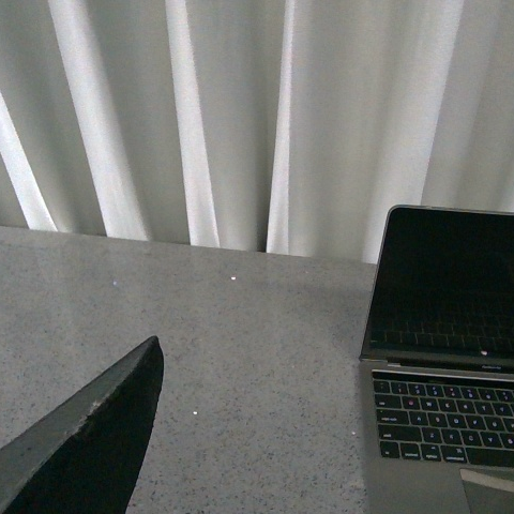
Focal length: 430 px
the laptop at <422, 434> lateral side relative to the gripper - Right
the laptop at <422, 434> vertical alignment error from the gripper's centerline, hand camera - 27.7 cm down
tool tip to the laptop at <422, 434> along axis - 19.4 cm
